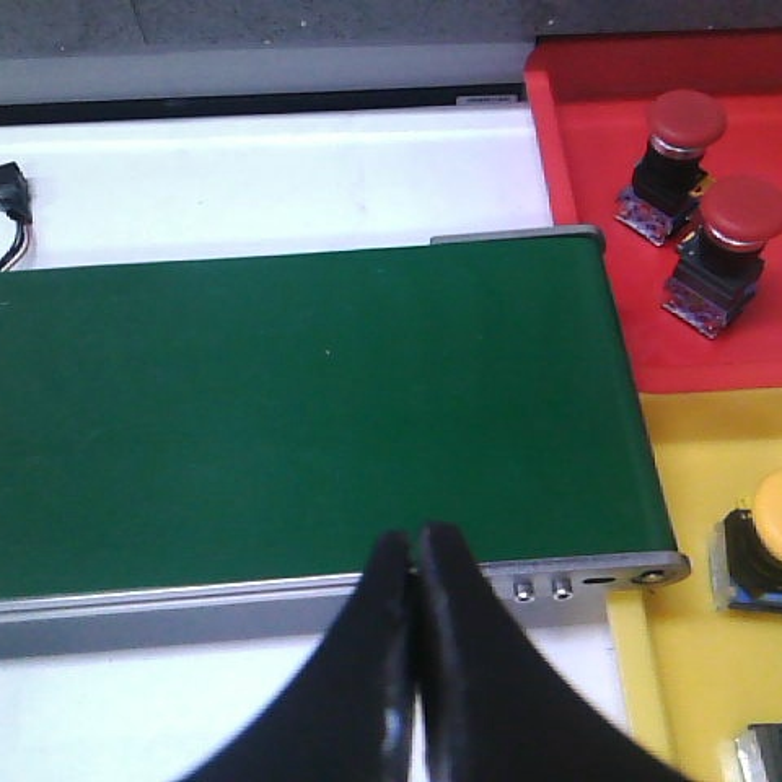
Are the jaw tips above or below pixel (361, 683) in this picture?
above
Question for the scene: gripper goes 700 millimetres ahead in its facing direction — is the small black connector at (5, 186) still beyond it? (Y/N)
N
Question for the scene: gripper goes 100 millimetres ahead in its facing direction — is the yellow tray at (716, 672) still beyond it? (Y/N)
Y
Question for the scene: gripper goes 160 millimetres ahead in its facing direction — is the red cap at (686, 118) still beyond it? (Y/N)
Y
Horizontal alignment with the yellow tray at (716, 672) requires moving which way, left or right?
right
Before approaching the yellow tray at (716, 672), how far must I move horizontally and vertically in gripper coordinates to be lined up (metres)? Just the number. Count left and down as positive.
(-0.118, 0.155)
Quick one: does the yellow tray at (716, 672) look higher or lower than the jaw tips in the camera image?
lower
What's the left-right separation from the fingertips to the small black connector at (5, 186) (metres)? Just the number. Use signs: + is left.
0.237
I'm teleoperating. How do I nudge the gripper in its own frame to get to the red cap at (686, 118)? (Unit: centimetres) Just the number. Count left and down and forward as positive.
(-12.7, -4.9, 30.9)
